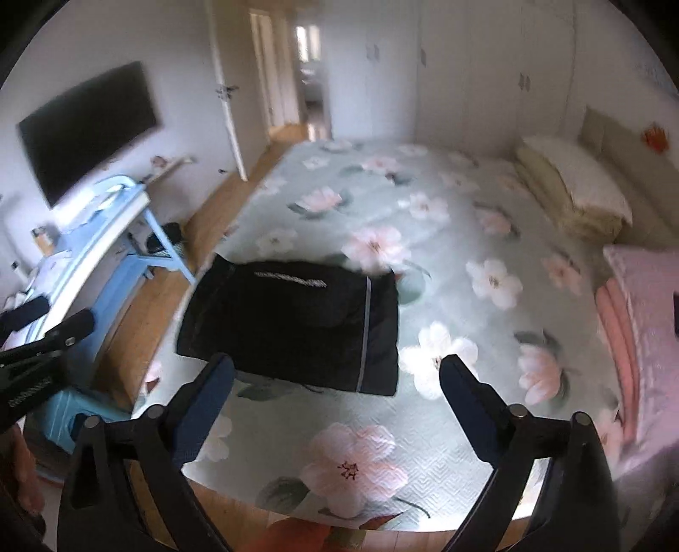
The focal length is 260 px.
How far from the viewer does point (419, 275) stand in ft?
2.373

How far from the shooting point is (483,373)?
51.6cm

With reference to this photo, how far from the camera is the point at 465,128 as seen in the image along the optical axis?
5.733ft

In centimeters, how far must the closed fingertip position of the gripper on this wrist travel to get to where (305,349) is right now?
41.5

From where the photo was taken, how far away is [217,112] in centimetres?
184.6

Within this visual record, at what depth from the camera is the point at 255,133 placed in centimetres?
247.2

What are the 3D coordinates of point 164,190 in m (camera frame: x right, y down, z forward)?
(-1.305, -0.704, 1.561)

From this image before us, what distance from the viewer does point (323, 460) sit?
0.421 metres

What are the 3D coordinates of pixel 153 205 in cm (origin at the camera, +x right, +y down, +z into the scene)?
(-133.5, -56.6, 148.7)

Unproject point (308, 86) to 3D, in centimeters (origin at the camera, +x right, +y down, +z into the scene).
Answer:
(-54.7, -365.2, 381.8)

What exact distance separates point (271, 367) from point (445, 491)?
1.460ft

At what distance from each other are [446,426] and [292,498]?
1.110 feet

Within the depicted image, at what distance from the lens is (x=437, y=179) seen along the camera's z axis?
44.16 inches

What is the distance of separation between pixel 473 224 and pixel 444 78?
1544mm

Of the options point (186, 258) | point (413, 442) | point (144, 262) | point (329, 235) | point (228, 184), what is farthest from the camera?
point (228, 184)

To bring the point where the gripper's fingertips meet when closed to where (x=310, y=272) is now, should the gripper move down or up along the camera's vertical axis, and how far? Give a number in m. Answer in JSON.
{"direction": "up", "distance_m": 0.065}

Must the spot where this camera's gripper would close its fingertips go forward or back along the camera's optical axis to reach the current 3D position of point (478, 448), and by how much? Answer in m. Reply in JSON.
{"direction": "back", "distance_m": 0.055}

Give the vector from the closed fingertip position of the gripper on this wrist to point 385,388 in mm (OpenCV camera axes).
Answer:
(93, 171, 358)

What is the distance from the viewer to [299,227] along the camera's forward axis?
35.02 inches

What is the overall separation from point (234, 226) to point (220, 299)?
42.8cm

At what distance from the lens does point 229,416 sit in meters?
0.482

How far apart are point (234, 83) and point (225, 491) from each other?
9.204ft

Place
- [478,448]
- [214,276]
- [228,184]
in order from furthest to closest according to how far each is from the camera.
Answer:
[228,184] → [214,276] → [478,448]

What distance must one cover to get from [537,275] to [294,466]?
2.963 ft

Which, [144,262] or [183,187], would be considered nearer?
[144,262]

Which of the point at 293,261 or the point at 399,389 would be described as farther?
the point at 293,261
